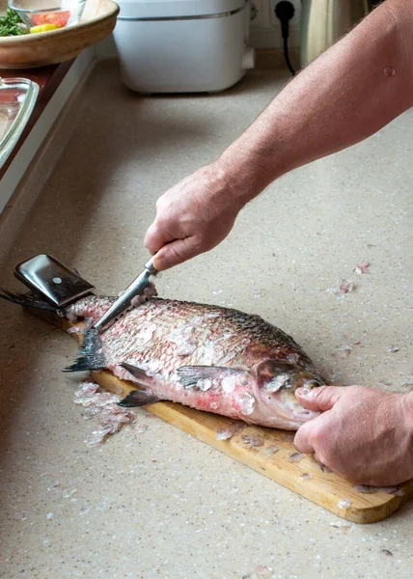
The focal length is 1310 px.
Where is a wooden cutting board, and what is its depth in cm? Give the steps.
Pixel: (273, 457)
Edge pixels: (59, 321), (392, 512)
Size in pixels = √((392 − 59)² + (512 − 321)²) = 384 px
Real size ≈ 44.0 cm
Distance = focal length × real size ÷ size in pixels = 1310 × 44.0 ÷ 384 = 150.1 cm
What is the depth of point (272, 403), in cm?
154.7
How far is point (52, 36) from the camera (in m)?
2.132
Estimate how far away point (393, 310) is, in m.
1.800
